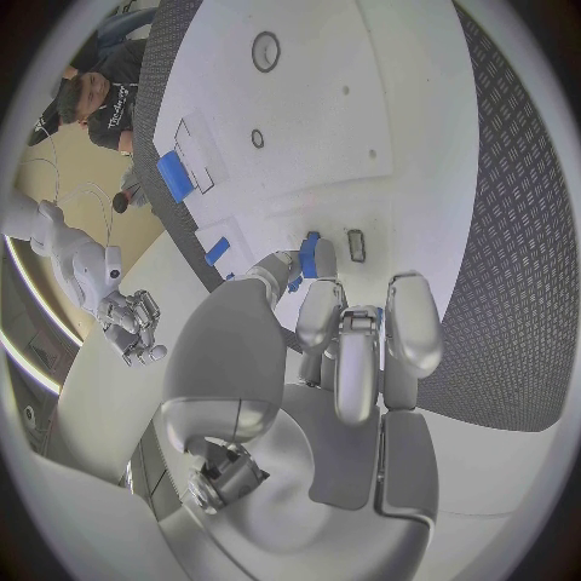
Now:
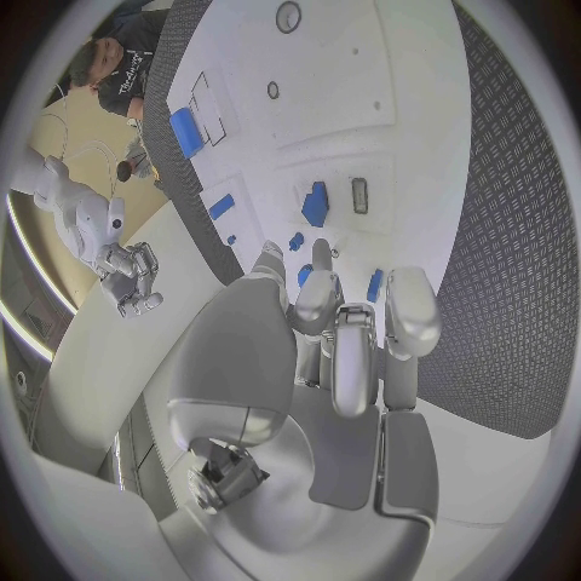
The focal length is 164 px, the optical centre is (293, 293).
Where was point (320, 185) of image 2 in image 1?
[314, 235]
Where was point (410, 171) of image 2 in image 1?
[409, 219]
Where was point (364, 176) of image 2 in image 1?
[360, 227]
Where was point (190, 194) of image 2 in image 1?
[186, 230]
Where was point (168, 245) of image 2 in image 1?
[168, 272]
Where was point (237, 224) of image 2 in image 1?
[235, 265]
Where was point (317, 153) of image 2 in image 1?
[310, 202]
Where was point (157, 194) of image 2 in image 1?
[155, 221]
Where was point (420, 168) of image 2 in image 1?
[419, 216]
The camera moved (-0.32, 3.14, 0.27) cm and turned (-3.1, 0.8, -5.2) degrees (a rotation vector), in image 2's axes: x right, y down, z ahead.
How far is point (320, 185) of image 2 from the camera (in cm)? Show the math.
Match in image 1: (314, 235)
Lens distortion: too large to triangulate
Estimated depth ≈ 13.1 cm
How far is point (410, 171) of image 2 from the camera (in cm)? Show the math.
Match in image 1: (409, 219)
Lens distortion: too large to triangulate
Estimated depth ≈ 8.5 cm
